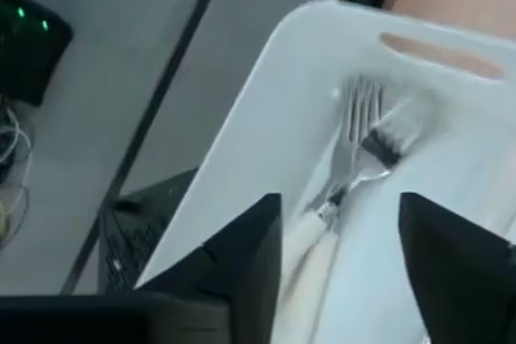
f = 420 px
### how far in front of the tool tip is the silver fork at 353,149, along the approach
13 centimetres

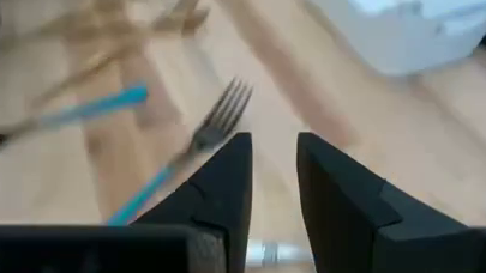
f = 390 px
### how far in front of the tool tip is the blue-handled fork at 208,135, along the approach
19 centimetres

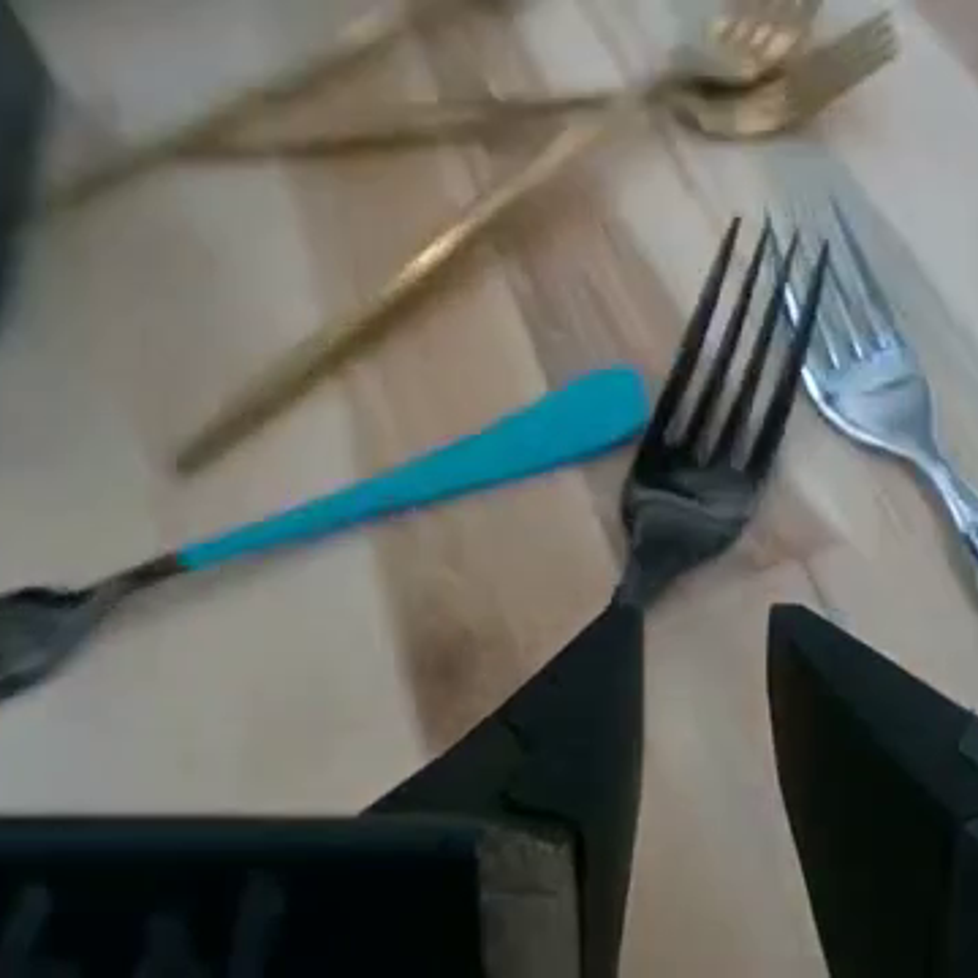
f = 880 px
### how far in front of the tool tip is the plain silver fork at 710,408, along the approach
8 centimetres

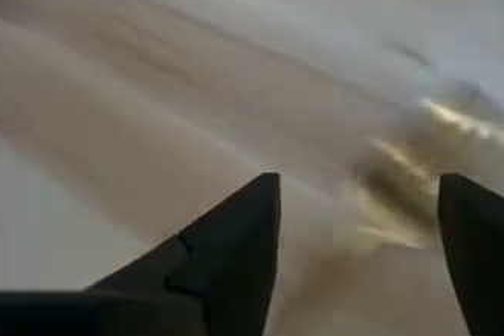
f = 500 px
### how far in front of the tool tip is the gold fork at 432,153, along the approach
4 centimetres

